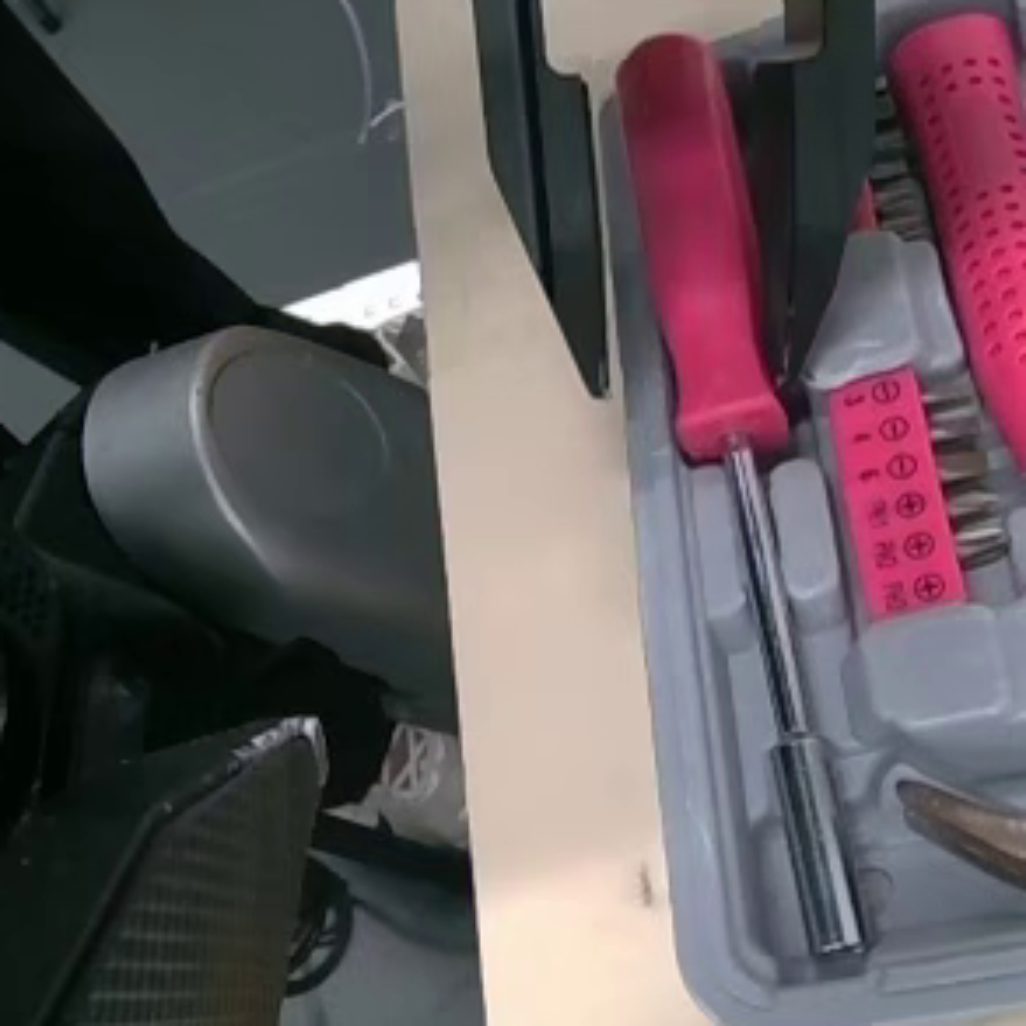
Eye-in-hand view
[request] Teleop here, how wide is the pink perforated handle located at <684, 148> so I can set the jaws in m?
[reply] 0.020 meters
